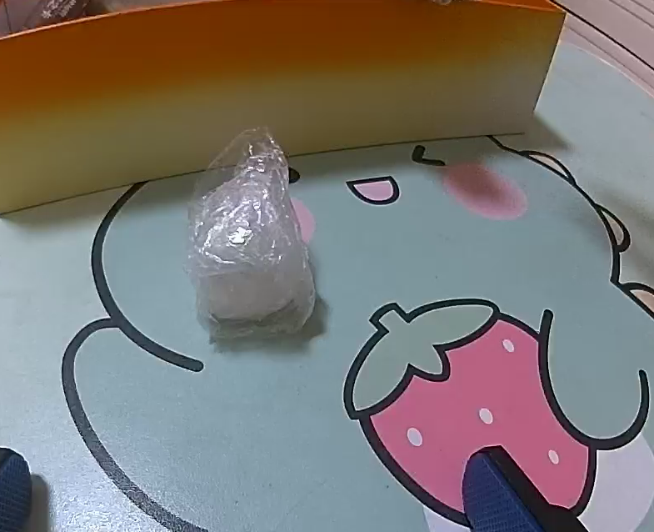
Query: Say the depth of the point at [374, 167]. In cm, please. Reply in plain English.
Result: From the viewpoint of this photo, the point at [374, 167] is 20.0 cm away.
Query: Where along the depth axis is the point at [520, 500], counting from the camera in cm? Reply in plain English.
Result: The depth of the point at [520, 500] is 8.5 cm.
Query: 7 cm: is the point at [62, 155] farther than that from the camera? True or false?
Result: true
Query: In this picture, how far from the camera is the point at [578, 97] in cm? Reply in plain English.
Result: The range from the camera to the point at [578, 97] is 28.8 cm.
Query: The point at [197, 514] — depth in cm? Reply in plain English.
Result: In this image, the depth of the point at [197, 514] is roughly 10.0 cm.
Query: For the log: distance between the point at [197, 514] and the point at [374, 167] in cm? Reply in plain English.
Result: The point at [197, 514] and the point at [374, 167] are 14.4 cm apart.
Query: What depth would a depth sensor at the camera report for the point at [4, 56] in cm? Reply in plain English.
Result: The point at [4, 56] is at a depth of 11.8 cm.
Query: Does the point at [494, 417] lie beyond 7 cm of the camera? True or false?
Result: true
